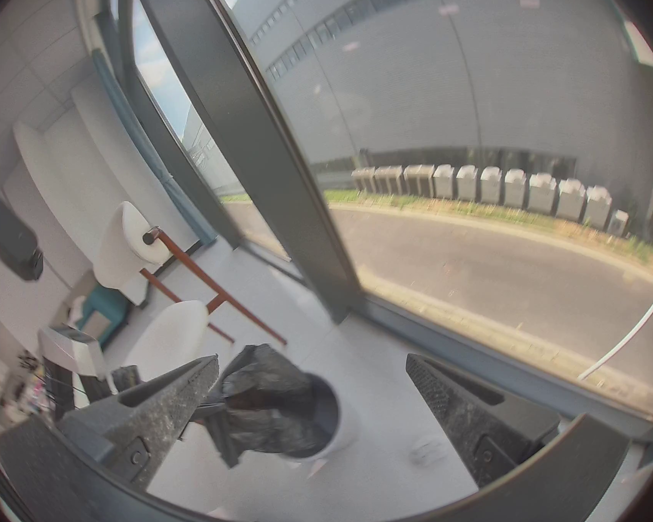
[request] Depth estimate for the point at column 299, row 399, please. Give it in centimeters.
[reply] About 40.9 cm.
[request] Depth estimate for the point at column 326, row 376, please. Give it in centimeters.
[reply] About 67.7 cm.
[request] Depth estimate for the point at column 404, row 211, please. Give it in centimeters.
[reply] About 43.2 cm.
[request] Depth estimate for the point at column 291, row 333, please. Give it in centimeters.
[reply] About 88.0 cm.
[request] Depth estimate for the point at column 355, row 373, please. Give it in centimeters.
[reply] About 64.3 cm.
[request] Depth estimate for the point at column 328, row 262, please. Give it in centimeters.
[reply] About 67.4 cm.
